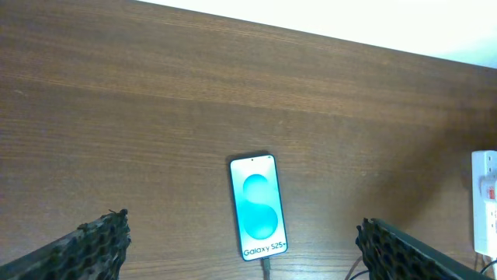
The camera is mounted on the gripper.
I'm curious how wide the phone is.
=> Somewhere near 7.4 cm.
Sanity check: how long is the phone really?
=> 15.5 cm, roughly.
